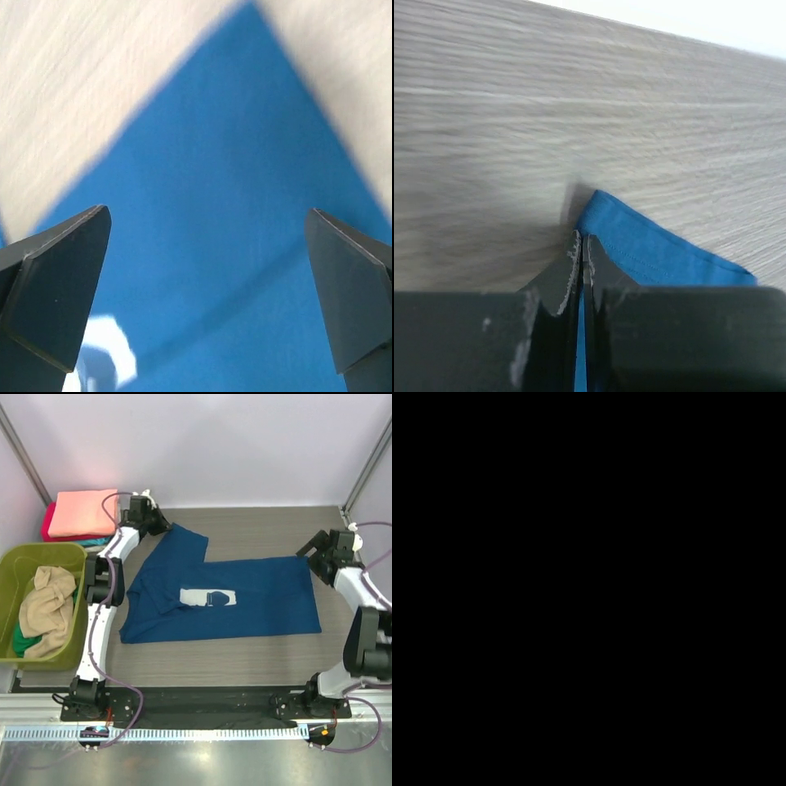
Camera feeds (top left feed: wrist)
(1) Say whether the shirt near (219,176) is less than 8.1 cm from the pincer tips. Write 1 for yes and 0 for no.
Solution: 0
